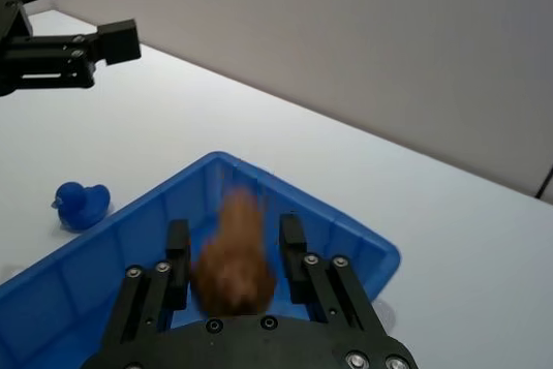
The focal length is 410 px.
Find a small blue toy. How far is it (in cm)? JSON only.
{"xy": [83, 206], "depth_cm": 37.5}
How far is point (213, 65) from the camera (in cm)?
66.3
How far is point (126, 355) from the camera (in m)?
0.102
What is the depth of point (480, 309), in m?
0.319
